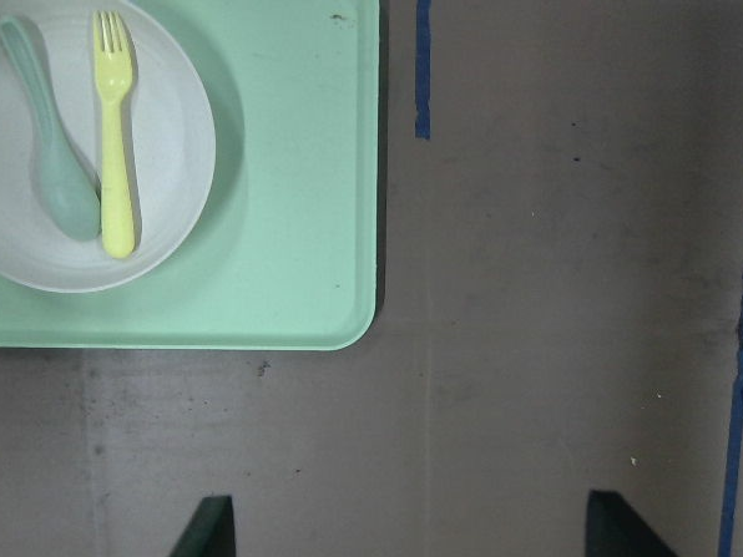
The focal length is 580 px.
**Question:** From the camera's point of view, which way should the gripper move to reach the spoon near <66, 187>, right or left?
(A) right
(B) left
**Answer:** (B) left

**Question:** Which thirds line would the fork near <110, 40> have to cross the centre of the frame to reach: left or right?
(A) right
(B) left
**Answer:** (A) right

